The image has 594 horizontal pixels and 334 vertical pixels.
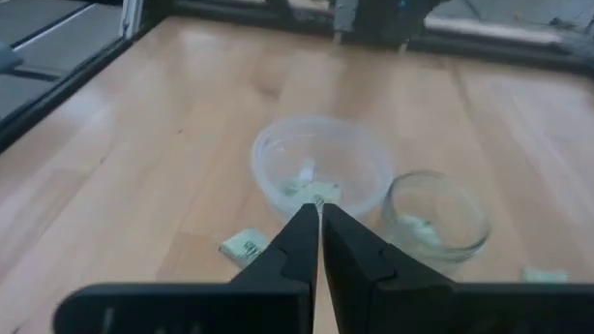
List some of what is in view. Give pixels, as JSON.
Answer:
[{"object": "small glass bowl", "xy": [436, 213]}, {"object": "larger clear bin", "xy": [321, 165]}]

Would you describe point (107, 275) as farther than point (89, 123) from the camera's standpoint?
No

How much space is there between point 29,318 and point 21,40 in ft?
8.748

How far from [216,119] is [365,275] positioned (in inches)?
12.12

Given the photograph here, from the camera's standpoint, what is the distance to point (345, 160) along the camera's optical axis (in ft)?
0.904

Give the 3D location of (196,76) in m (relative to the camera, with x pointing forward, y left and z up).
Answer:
(0.401, 0.129, 0.116)

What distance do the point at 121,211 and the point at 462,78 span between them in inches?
18.86

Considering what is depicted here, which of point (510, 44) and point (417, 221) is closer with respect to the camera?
point (417, 221)

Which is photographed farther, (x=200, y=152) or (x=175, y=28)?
(x=175, y=28)

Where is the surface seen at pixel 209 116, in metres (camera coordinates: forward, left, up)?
(0.346, 0.097, 0.056)

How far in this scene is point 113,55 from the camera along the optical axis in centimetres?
41.8

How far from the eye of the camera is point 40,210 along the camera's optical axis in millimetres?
238

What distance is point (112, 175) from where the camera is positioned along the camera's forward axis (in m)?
0.271

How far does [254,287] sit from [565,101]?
58.2cm

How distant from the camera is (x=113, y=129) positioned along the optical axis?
1.030ft

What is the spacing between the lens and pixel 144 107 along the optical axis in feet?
1.133

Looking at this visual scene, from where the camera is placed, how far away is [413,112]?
0.393 metres

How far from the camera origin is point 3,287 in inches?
7.68
